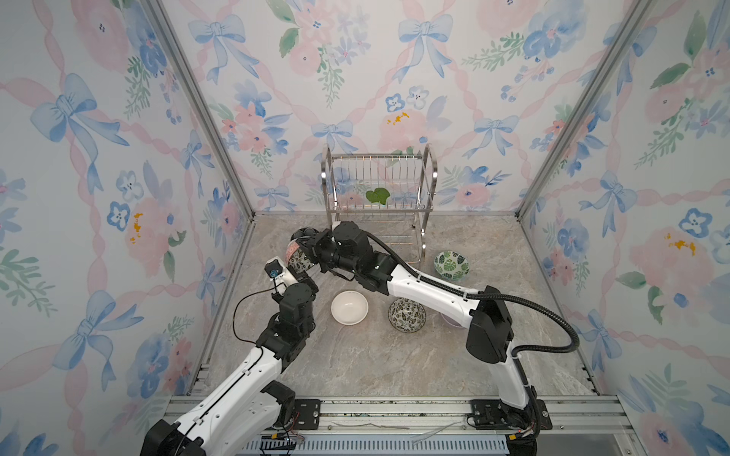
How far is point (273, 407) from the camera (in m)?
0.620
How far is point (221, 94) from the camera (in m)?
0.887
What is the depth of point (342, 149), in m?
1.039
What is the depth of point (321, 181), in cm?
79.5
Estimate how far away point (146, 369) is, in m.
0.694
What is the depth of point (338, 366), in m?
0.837
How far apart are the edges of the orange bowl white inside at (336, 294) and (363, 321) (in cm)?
12.1
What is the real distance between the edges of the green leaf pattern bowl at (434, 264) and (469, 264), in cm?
12.4
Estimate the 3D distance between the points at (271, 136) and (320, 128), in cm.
17.8
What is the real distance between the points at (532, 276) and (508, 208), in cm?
35.4
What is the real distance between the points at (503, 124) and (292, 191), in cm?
82.5
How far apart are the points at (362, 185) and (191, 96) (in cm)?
62.7
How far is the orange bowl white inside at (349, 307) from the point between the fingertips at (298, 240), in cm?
30.8
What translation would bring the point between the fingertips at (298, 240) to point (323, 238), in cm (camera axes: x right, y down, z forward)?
7.8, -0.4, -7.6
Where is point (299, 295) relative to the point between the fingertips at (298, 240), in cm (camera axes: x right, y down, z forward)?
4.2, 11.6, -16.5
